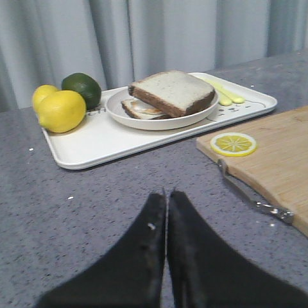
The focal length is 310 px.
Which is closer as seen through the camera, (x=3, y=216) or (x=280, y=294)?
(x=280, y=294)

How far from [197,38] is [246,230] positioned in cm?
59.5

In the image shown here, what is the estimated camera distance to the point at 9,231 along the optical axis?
325mm

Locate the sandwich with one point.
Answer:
(162, 102)

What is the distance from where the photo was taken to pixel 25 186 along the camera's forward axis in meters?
0.394

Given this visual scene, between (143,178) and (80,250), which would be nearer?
(80,250)

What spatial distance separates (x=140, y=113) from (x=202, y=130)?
4.28 inches

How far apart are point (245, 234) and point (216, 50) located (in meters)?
0.616

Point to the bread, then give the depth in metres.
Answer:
(173, 91), 0.511 metres

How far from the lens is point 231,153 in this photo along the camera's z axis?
378 mm

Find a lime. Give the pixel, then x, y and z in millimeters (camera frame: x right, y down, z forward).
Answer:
(82, 89), at (-128, -116, 561)

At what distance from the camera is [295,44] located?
889 mm

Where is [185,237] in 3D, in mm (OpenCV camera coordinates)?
(8, 22, 84)

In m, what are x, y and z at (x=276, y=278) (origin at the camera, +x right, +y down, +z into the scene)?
(0.025, 0.026, 0.066)

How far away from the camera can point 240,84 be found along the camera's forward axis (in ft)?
2.193

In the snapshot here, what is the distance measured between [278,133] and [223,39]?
18.44 inches

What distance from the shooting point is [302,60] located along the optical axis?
2.530 ft

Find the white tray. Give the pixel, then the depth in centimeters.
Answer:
(87, 145), 47.4 centimeters

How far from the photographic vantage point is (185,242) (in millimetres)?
83

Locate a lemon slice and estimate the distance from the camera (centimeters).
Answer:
(234,144), 40.4 centimeters

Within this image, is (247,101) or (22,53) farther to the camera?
(22,53)

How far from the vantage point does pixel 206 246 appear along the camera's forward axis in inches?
3.11
